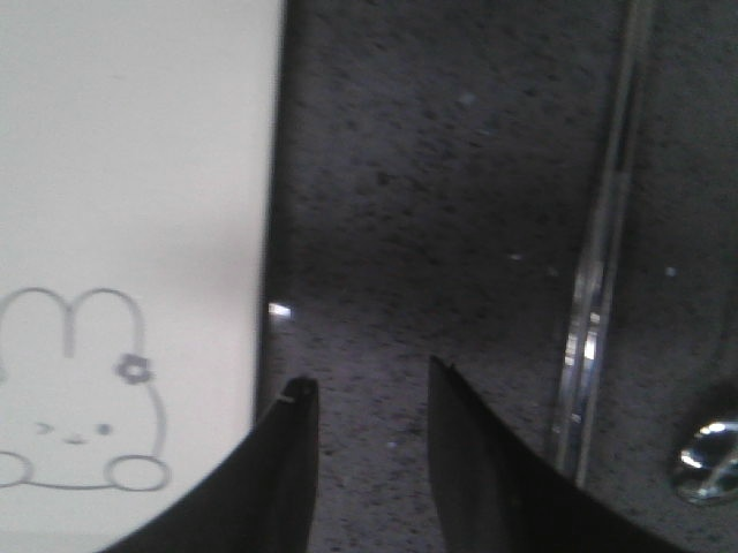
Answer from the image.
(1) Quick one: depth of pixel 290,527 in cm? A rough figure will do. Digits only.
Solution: 8
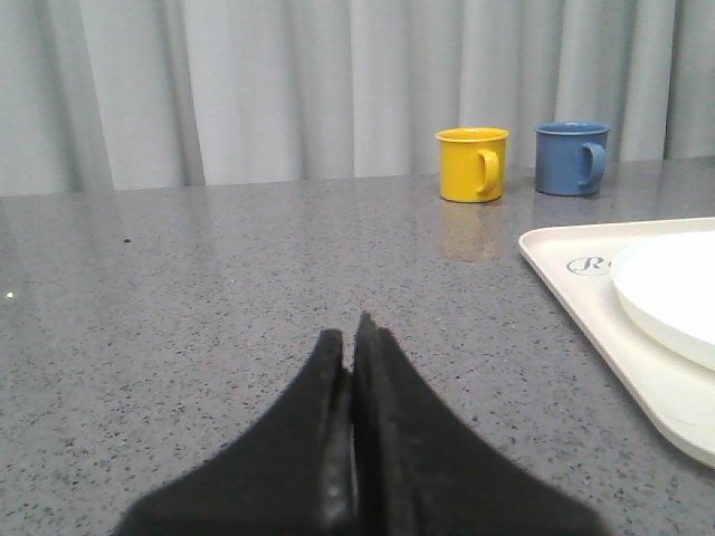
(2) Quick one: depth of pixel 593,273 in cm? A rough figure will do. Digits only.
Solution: 39
